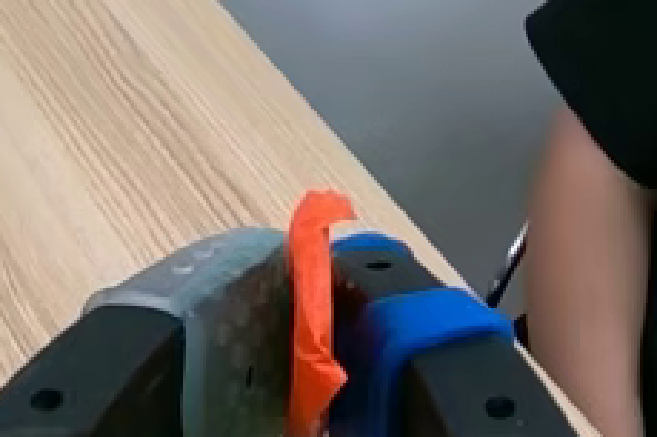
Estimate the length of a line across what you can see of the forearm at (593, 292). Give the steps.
True span ≈ 7.7 cm
Endpoints: (526, 290), (643, 294)
Span in pixels = sqrt((643 - 526)^2 + (294 - 290)^2) = 117 px
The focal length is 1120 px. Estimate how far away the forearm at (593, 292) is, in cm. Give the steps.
Depth = focal length * true span / span in pixels = 1120 * 7.7 / 117 = 73.7 cm
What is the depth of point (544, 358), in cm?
73.5
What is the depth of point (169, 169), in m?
0.586
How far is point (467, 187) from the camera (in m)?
1.053
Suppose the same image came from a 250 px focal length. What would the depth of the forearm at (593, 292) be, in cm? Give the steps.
Depth = focal length * true span / span in pixels = 250 * 7.7 / 117 = 16.5 cm
